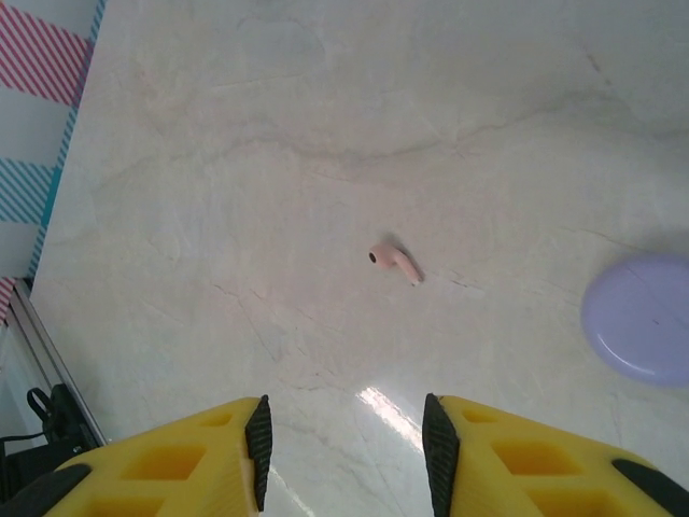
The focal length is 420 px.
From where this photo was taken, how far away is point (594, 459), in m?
0.062
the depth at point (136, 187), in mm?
414
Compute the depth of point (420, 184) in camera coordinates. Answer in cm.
23.2
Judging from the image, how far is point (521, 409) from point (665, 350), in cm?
6.8
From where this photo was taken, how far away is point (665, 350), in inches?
5.9
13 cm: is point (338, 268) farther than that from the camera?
yes
